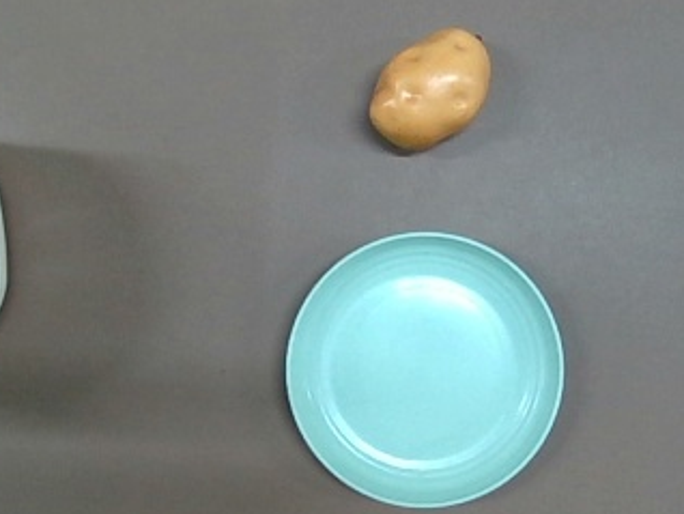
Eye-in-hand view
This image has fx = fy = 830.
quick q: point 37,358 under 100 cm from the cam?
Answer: yes
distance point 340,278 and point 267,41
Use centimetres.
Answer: 18.1 cm
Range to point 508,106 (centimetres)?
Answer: 61.0 cm
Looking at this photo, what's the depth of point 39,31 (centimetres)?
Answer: 62.7 cm
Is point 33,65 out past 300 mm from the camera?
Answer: yes
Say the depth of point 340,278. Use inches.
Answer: 23.4 in
